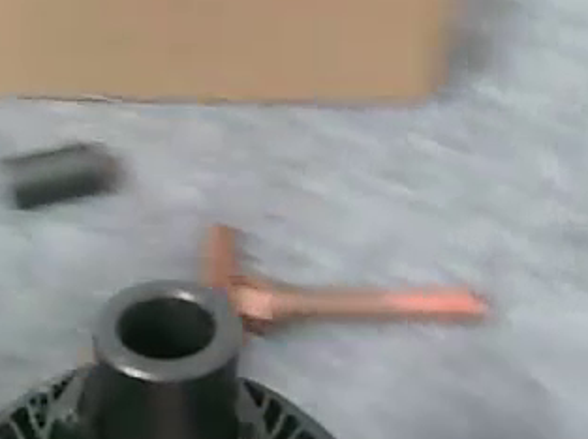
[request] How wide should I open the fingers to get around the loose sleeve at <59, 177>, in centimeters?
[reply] Looks like 1.9 centimeters.
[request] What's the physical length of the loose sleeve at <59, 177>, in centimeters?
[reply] Maybe 3.8 centimeters.
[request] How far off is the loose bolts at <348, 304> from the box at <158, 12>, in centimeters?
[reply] Around 11.4 centimeters.
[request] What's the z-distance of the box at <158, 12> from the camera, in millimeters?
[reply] The box at <158, 12> sits about 279 millimeters away.
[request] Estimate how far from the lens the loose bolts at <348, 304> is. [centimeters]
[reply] Roughly 25.7 centimeters from the viewpoint.
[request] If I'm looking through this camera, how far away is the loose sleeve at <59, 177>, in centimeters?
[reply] 28.6 centimeters from the camera.
